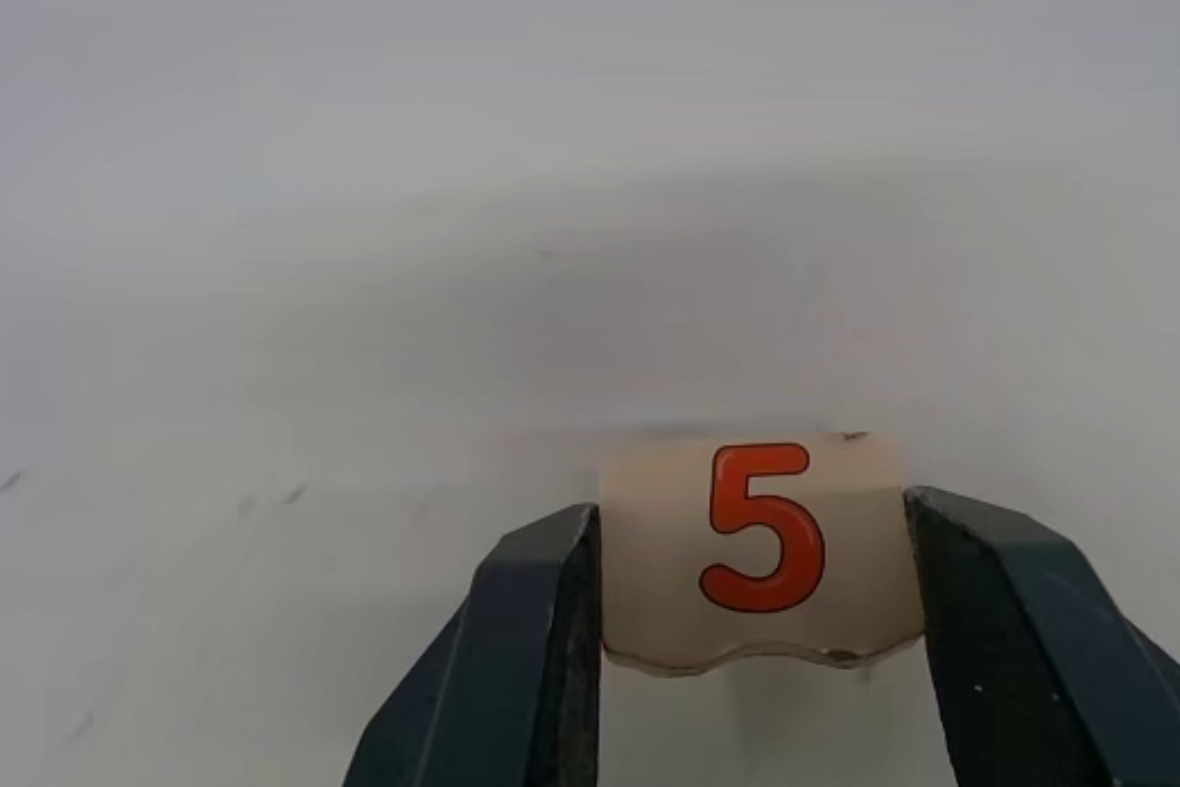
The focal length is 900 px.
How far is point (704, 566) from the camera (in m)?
0.099
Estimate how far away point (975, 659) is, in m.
0.080
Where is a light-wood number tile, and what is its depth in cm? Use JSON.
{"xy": [762, 550], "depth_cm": 9.9}
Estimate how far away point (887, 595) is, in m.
0.098
